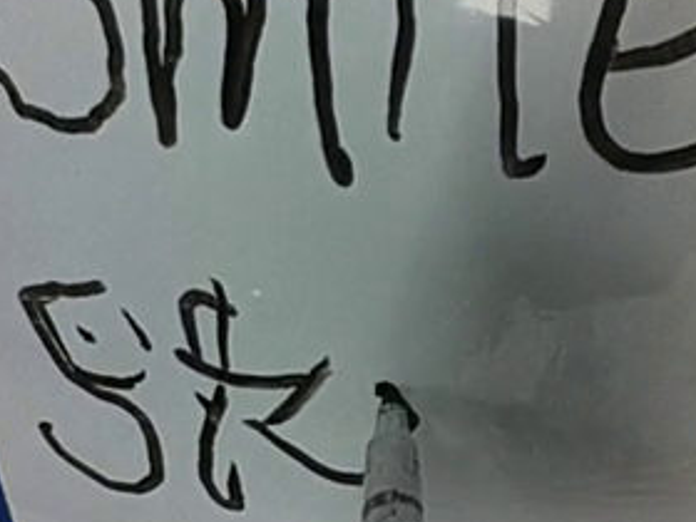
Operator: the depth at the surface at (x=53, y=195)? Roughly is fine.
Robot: 14 centimetres
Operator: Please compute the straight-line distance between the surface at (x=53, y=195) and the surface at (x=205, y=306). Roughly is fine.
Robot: 3 centimetres
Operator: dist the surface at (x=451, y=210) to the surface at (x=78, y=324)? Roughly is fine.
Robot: 7 centimetres
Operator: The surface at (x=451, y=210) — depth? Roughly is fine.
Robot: 12 centimetres
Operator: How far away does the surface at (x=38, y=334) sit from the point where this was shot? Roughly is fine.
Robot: 16 centimetres
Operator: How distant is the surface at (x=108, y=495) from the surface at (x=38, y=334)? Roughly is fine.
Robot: 4 centimetres
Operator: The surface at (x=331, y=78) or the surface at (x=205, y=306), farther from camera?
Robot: the surface at (x=205, y=306)
